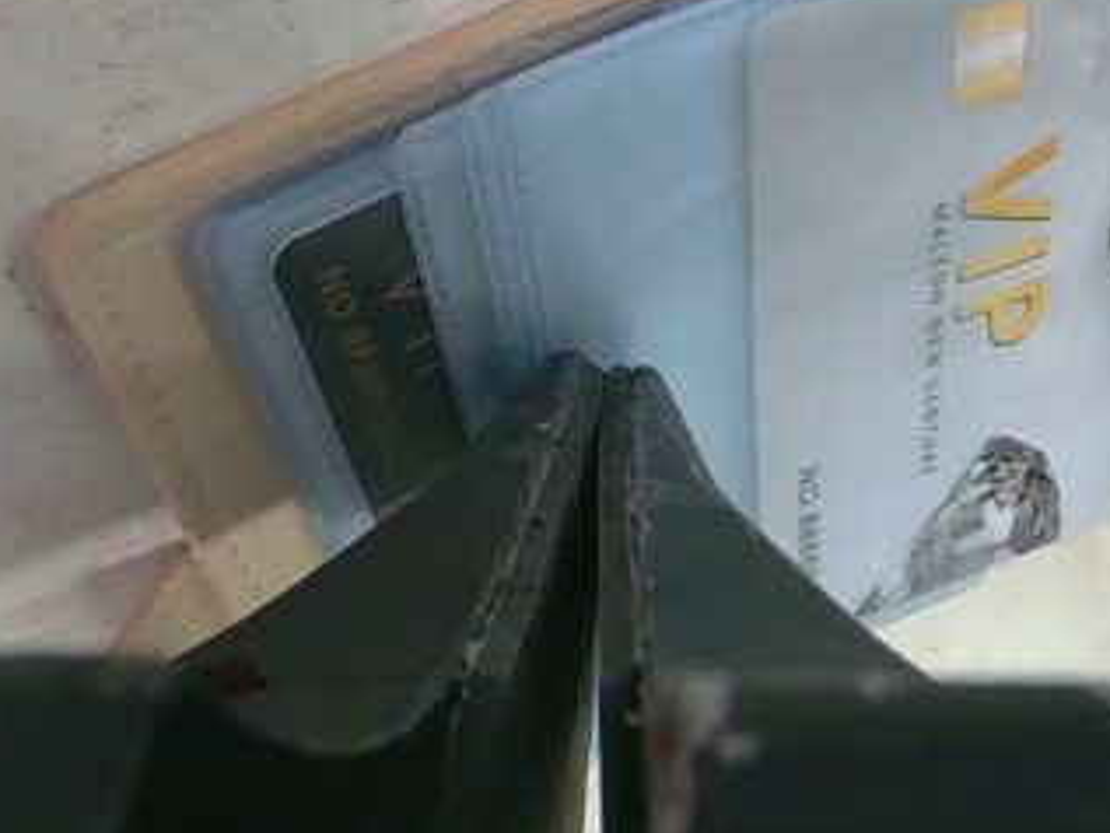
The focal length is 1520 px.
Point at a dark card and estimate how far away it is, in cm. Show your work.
Pixel: (355, 295)
Edge pixels: (316, 383), (436, 332)
Size in pixels = √((436 − 316)² + (383 − 332)²) = 130 px
Actual size ≈ 1.2 cm
Distance = focal length × actual size / size in pixels = 1520 × 1.2 / 130 = 14.0 cm
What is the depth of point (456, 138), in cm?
13.4
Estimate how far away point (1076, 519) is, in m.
0.206
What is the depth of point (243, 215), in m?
0.130
